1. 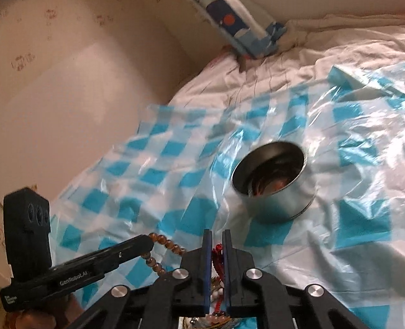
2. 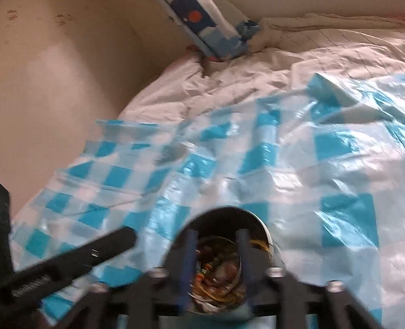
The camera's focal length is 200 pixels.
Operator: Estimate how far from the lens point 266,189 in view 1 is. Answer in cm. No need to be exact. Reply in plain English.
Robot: Roughly 25 centimetres from the viewpoint.
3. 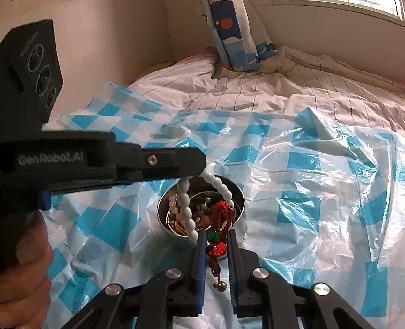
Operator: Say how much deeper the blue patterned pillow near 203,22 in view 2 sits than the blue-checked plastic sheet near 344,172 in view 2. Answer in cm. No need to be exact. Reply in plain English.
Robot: About 48 centimetres further away.
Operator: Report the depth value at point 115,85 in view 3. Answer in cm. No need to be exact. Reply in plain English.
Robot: 56 centimetres or so.
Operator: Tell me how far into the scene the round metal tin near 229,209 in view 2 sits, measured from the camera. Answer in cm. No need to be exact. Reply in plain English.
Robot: Close to 17 centimetres.
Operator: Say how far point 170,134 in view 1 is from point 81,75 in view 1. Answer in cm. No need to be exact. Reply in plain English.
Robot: roughly 60 centimetres
